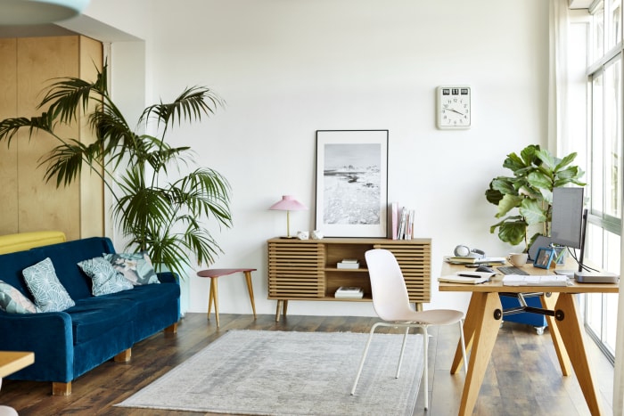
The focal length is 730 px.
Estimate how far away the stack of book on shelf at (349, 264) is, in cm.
682.0
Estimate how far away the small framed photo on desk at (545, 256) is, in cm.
434.6
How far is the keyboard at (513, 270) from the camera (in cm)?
424.2
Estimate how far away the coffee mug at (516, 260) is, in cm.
451.2
